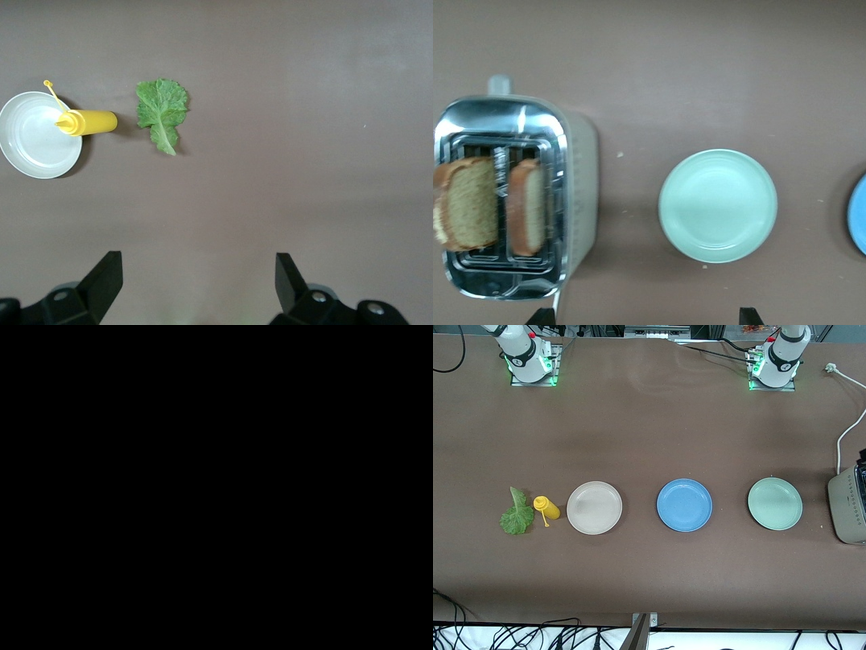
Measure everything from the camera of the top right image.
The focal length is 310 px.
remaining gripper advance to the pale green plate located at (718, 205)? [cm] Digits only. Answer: 39.1
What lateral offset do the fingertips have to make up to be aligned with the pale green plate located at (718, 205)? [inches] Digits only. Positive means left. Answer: -3.9
